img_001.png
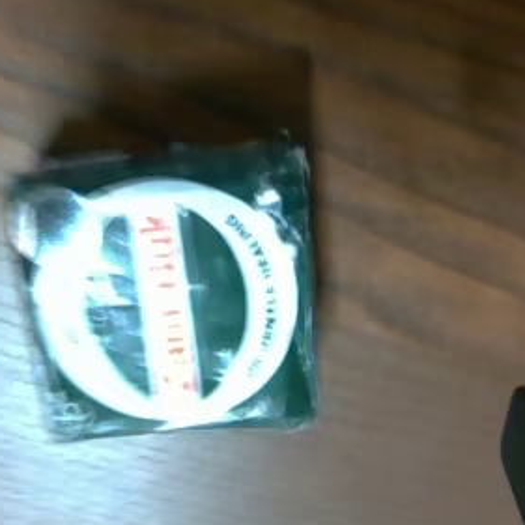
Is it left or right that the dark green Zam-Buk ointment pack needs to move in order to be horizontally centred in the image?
Right
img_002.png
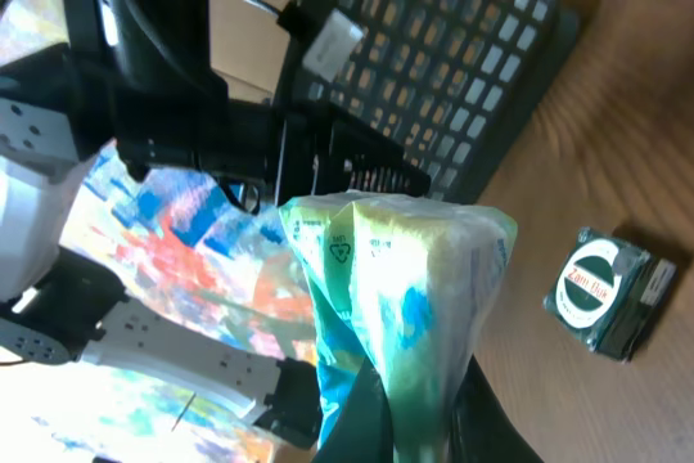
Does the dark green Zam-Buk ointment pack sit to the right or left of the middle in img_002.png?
Right
